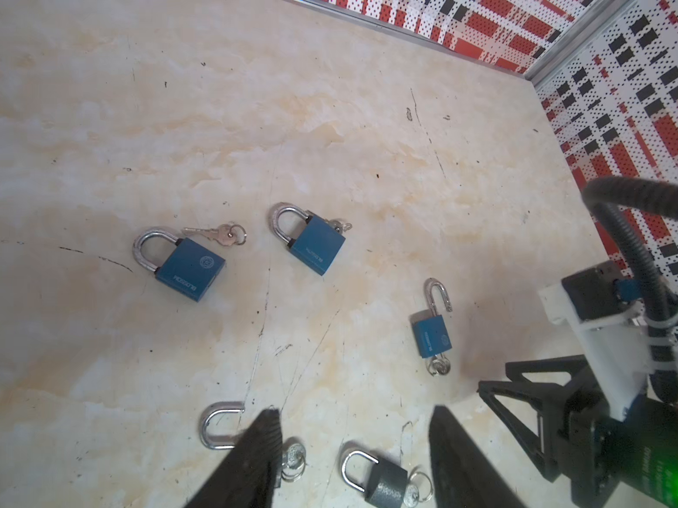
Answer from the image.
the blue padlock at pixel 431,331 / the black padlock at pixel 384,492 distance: 14 centimeters.
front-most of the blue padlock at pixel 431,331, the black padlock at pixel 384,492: The black padlock.
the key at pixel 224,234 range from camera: 26 centimeters.
